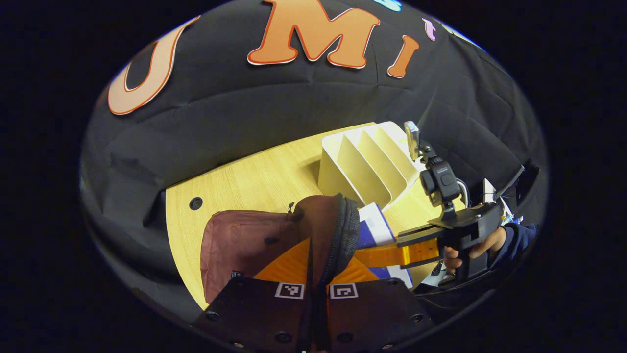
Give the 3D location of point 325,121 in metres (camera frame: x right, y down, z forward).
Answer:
(0.056, -0.272, 0.606)

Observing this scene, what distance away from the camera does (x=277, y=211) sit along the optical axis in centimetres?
45.2

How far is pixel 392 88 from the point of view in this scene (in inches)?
20.35

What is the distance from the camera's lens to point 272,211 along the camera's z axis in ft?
1.470

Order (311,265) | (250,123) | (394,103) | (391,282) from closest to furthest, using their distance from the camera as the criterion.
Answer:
(391,282) → (311,265) → (250,123) → (394,103)

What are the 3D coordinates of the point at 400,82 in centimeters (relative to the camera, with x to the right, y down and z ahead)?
(40.0, -50.2, 49.7)

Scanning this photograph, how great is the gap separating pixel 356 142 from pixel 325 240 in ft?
1.389

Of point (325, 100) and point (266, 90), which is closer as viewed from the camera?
point (266, 90)

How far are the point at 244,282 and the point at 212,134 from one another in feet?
1.478

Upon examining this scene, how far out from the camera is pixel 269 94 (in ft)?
1.161

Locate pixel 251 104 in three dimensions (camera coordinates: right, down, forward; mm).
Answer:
(-165, -231, 354)

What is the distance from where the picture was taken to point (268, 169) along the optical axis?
21.61 inches

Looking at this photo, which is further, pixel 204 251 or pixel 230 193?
pixel 230 193

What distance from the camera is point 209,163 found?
478 mm

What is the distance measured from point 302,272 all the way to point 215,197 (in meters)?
0.487

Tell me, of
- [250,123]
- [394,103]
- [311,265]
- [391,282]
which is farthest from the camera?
[394,103]

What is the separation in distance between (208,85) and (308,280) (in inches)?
16.65

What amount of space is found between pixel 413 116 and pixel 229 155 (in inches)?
45.52

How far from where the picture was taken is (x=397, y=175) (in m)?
0.387

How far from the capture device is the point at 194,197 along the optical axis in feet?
1.443

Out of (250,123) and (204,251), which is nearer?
(204,251)

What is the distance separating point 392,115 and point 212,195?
0.979 m

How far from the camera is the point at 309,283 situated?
0.077m
